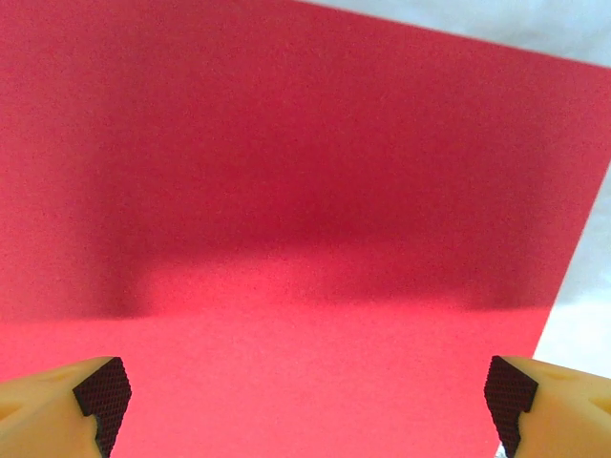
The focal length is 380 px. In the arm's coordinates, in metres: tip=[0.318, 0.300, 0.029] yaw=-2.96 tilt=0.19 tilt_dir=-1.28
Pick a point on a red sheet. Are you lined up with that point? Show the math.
Red sheet: pixel (296, 207)
Where the gripper would land: (308, 333)
Error right in the picture ≈ -0.003 m
Error up in the picture ≈ 0.038 m
Picture right, in the arm's axes = (cos(yaw), sin(yaw)) = (cos(-2.96), sin(-2.96)) = (-0.984, -0.181)
Picture up, in the arm's axes = (-sin(yaw), cos(yaw)) = (0.181, -0.984)
Move = error right × picture right + error up × picture up = -0.003 × (-0.984, -0.181) + 0.038 × (0.181, -0.984) = (0.010, -0.037) m
Target = tip + move = (0.318, 0.300) + (0.010, -0.037) = (0.328, 0.263) m
Length of the move = √(0.010² + (-0.037)²) = 0.038 m
Lined up (within 0.02 m)? 0.038 ≥ 0.02, so no
